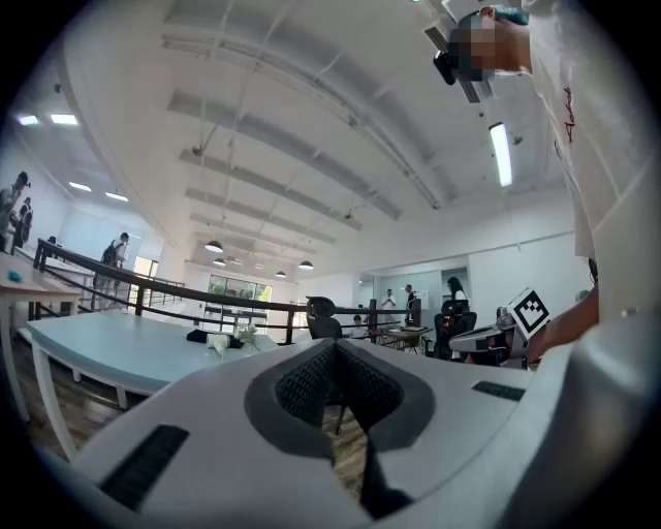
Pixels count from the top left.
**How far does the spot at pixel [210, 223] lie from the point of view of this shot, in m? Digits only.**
4.62

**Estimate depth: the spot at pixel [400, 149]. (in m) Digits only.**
2.02

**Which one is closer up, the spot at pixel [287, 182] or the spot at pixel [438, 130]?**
spot at pixel [438, 130]

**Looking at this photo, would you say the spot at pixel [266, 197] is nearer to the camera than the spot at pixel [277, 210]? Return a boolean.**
True

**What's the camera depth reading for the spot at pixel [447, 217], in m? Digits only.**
3.17

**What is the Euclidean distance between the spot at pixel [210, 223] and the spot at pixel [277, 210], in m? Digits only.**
2.61

